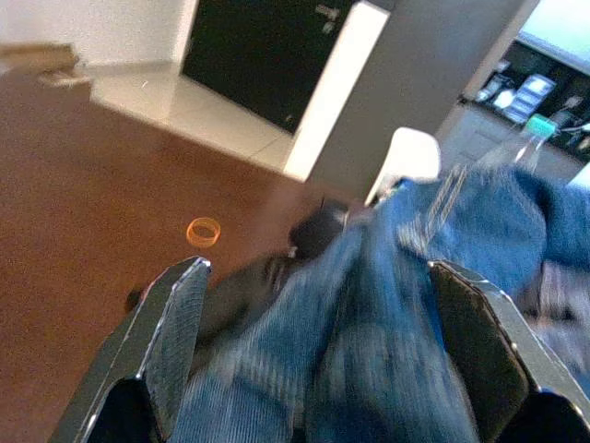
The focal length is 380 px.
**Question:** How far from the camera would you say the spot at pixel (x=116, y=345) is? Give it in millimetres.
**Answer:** around 72mm

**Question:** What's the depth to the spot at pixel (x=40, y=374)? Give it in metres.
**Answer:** around 0.275m

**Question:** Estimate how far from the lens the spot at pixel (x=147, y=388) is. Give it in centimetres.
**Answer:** around 6.8cm

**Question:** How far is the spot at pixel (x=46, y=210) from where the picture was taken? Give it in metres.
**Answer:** around 0.402m

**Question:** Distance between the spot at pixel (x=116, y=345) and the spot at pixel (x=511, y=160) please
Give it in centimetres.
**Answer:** around 52.2cm

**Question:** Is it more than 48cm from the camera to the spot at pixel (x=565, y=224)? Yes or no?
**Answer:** no

